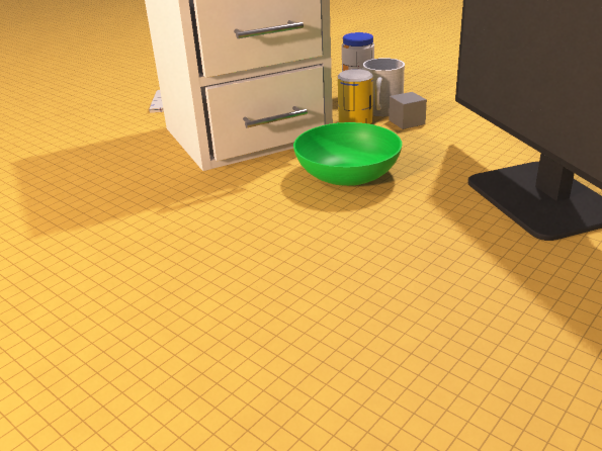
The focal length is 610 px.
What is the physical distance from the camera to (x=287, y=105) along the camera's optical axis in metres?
1.154

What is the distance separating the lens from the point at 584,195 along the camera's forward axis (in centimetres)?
98.2

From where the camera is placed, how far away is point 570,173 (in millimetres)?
950

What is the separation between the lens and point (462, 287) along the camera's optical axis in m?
0.811

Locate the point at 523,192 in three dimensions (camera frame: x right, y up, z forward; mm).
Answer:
(370, 55, 1000)

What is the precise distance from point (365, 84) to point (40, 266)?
704 mm

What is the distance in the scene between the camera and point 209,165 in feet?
3.773

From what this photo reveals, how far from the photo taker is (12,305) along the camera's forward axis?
2.719 ft

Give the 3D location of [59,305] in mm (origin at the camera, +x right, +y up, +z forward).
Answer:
(-321, -107, 823)

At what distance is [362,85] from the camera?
1.234 meters

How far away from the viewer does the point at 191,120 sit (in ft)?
3.681

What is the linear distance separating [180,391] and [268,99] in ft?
2.023

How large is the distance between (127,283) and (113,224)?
0.172m

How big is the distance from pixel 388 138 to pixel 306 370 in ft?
1.824

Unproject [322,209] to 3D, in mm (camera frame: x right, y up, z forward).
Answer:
(35, 26, 1004)

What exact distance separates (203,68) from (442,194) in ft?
1.526

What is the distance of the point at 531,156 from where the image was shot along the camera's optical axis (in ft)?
3.729

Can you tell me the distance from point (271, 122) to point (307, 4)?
225 mm
